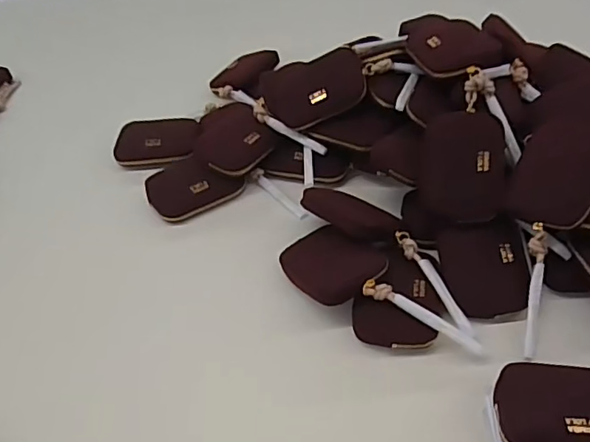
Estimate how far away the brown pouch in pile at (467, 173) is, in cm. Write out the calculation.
Edges: (461, 111), (461, 223)
Real size ~ 11.9 cm
Size in the image = 223 - 111 = 112 px
Focal length ~ 530 px
Depth = focal length * real size / size in the image = 530 * 11.9 / 112 = 56.3 cm
